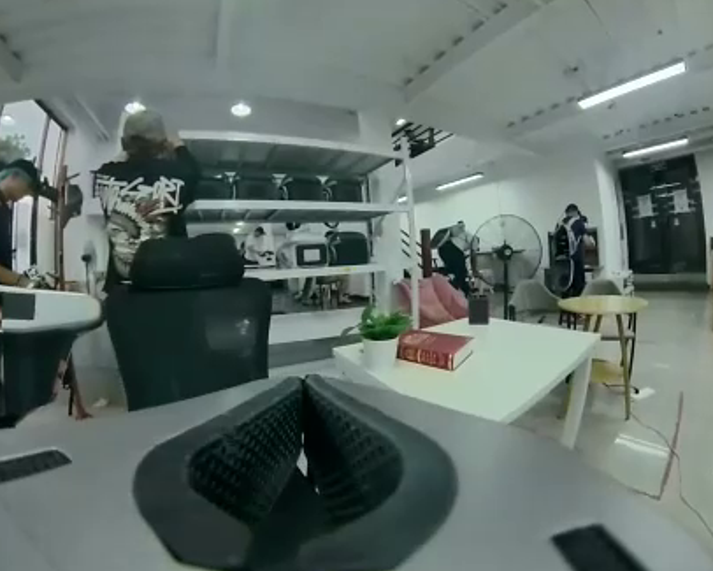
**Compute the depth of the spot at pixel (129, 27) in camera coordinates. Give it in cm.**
Measured from the camera, the spot at pixel (129, 27) is 95.2cm away.

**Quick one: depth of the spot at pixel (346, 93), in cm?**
Measured from the camera, the spot at pixel (346, 93) is 234.5cm away.

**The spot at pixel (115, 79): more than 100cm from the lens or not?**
Yes

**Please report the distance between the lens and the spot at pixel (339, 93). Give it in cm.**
Relative to the camera, the spot at pixel (339, 93) sits at a depth of 231.6cm.

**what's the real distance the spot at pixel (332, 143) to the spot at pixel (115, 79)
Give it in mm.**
distance from the spot at pixel (332, 143) to the spot at pixel (115, 79) is roughly 2251mm

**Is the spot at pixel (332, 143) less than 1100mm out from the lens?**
No

